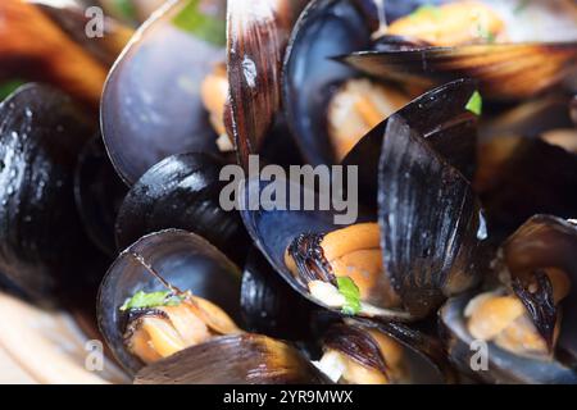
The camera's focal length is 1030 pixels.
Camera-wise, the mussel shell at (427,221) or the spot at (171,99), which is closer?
mussel shell at (427,221)

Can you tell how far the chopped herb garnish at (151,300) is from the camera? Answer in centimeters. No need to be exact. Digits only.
27

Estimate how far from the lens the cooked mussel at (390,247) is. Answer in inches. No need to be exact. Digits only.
9

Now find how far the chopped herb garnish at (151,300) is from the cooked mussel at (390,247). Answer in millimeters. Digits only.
69

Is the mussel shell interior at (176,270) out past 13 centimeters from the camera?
yes

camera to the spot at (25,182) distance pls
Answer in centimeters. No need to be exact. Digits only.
29

